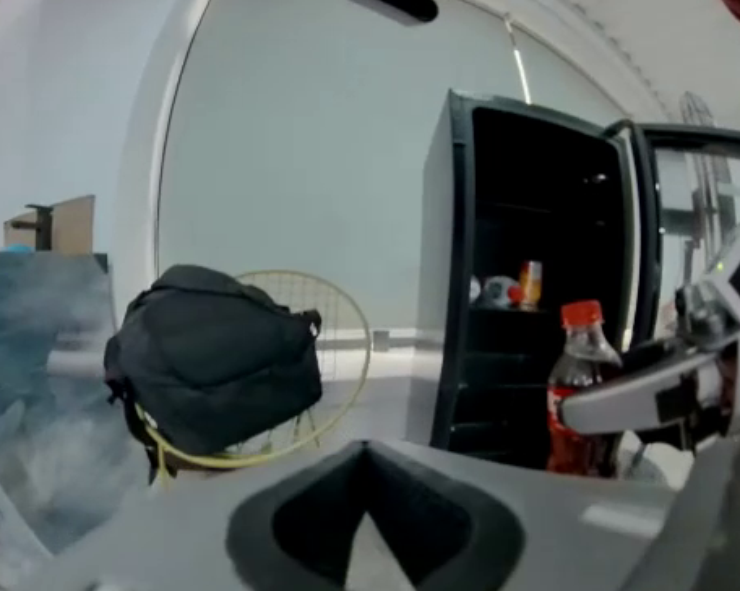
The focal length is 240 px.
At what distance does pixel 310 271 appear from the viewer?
94.1 centimetres

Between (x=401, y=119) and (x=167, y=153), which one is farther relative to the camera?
(x=401, y=119)

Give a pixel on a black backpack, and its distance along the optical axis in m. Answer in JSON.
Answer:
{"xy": [216, 358], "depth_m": 0.357}

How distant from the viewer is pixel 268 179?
0.86 m

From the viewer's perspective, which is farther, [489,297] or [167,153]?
[167,153]

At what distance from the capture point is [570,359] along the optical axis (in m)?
0.15

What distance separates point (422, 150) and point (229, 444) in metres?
1.22

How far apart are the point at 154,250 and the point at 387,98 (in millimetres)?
1161

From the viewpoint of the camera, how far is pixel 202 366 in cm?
33.4

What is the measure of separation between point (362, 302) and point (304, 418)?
1.656 ft

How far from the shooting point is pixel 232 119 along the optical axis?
79.5cm

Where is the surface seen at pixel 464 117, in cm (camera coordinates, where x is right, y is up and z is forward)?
(15.8, 29.6, 35.1)

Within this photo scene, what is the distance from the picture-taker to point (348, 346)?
1.01 metres

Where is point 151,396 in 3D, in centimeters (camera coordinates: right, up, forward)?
(-31.7, -14.2, 26.0)

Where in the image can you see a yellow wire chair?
(328,317)

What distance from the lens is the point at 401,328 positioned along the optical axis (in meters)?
1.05

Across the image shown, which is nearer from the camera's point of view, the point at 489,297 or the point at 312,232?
the point at 489,297

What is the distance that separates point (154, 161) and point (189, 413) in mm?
1012

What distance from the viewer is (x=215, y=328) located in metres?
0.38
